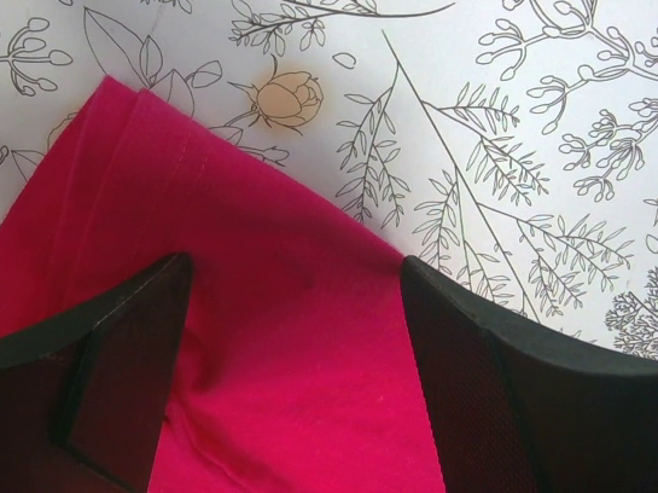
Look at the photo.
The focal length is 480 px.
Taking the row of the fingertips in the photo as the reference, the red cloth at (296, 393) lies below it.
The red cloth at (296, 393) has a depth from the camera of 171 millimetres.
